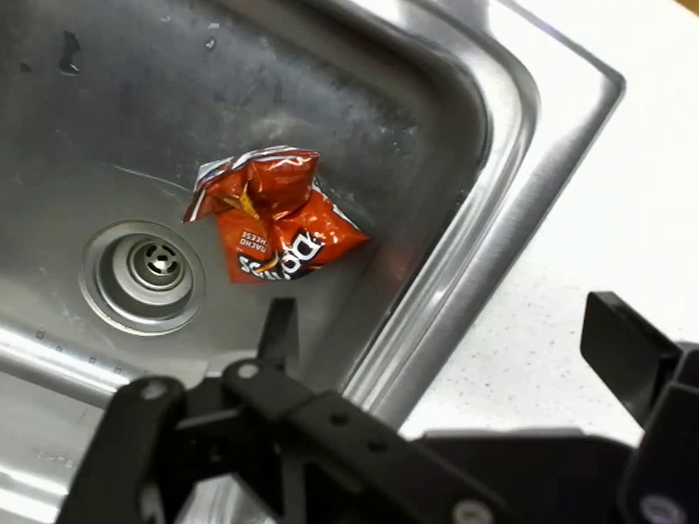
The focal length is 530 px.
> To find the drain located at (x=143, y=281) in a copy of this photo rotated 180 degrees, should you look on the left or right?
Right.
> After a quarter turn to the right, which edge would the drain be closer to, the top or bottom?
Top.
